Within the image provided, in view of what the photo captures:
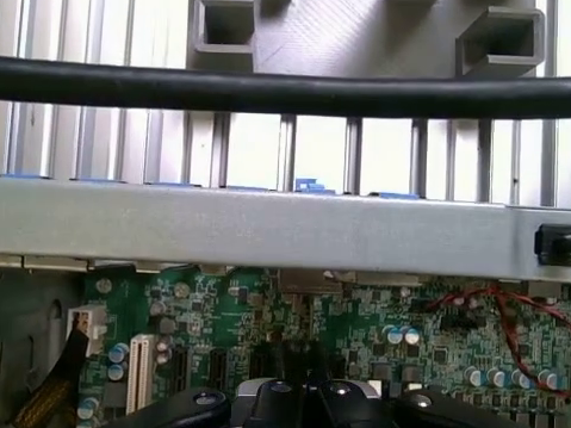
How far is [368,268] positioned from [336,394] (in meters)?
0.034

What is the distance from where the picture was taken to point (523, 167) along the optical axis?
29.1 cm

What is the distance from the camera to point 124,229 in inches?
3.92

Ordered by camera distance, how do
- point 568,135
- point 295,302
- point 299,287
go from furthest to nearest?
point 568,135 > point 295,302 > point 299,287

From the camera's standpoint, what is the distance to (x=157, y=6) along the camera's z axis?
11.02 inches

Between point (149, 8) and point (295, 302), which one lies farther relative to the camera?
point (149, 8)

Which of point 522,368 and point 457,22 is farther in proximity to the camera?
point 457,22

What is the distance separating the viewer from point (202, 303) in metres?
0.250

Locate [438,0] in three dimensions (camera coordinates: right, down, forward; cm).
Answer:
(9.1, -12.7, 28.7)

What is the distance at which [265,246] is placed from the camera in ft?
0.333

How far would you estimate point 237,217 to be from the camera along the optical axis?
10.2 cm

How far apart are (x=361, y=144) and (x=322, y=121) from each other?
0.027 meters

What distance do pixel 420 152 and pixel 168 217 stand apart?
0.217m

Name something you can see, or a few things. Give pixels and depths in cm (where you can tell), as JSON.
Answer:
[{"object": "case wall", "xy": [241, 229], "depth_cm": 10.1}, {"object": "black cable", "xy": [265, 92]}, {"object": "motherboard", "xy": [385, 330], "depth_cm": 25.2}]

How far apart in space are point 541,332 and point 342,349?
4.34 inches

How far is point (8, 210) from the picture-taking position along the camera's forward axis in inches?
3.86

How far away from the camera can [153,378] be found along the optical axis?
243 mm

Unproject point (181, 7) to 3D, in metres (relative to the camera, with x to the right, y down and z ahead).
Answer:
(-0.062, -0.123, 0.281)
